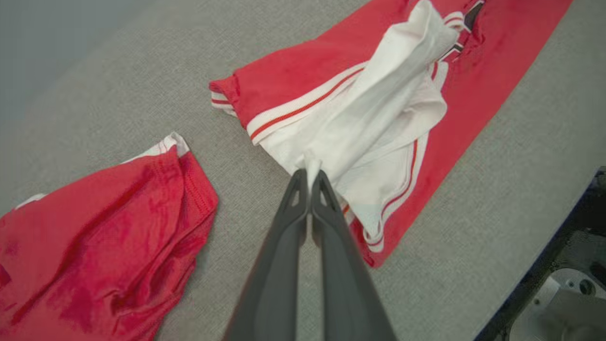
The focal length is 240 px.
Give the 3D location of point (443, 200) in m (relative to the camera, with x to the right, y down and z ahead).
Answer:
(0.111, 0.024, 0.186)

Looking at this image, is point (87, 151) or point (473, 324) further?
point (87, 151)

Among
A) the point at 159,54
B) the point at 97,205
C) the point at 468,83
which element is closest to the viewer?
the point at 97,205

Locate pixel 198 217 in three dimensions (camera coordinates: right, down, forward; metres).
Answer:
(-0.083, 0.037, 0.184)

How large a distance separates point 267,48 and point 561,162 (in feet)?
0.923

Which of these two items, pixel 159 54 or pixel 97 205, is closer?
pixel 97 205

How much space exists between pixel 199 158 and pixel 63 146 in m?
0.160

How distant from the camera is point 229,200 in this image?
7.57 inches

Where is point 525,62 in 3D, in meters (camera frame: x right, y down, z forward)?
(0.205, -0.100, 0.204)

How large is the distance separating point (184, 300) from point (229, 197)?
8.5 cm

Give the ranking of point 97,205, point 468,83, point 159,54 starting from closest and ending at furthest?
point 97,205 → point 468,83 → point 159,54

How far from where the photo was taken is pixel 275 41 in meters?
0.227

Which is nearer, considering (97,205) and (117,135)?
(97,205)

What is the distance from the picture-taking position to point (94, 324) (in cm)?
15.8

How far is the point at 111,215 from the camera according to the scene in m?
0.175

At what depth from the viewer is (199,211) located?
186 mm

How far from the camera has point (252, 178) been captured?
195 mm

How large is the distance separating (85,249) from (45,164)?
0.430 feet

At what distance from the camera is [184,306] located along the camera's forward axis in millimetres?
178

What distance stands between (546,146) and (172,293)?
31.7 centimetres

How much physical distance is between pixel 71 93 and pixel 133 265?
22.7cm

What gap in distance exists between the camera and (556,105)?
0.198 metres

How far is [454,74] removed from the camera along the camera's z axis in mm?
204
